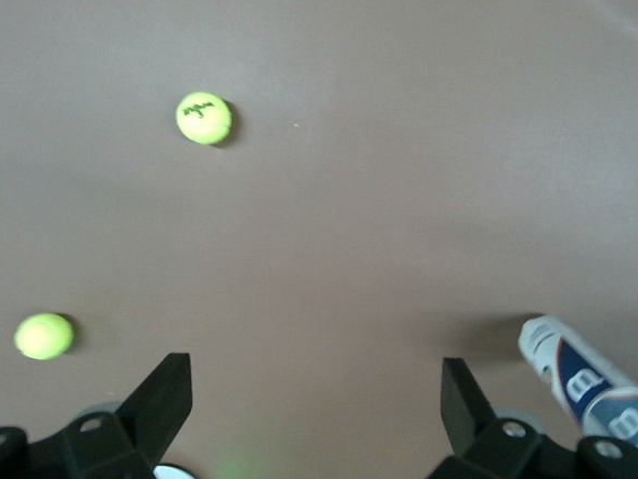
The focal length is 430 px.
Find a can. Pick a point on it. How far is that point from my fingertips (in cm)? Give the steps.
Where the fingertips would meet: at (317, 381), depth ≈ 16.4 cm
Can: at (593, 390), depth ≈ 44.8 cm
Forward = object depth - fingertip depth = 44.8 - 16.4 = 28.4 cm
Right of the fingertips ≈ 27.5 cm
Down from the fingertips ≈ 11.9 cm
Distance = sqrt(forward^2 + right^2 + down^2) = sqrt(28.4^2 + 27.5^2 + 11.9^2) = 41.3 cm
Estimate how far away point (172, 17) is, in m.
0.591
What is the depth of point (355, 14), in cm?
57.9
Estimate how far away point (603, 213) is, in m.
0.606
